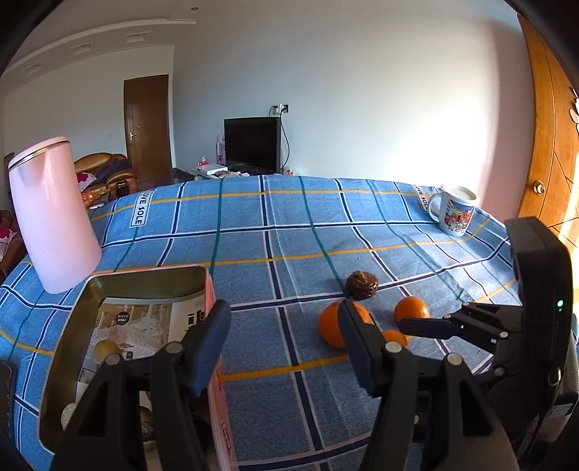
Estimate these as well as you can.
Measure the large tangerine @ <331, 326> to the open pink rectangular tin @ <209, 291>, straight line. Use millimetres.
108
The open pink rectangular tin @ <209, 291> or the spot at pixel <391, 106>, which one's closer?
open pink rectangular tin @ <209, 291>
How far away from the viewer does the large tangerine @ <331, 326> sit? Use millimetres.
174
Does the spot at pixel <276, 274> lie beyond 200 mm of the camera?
yes
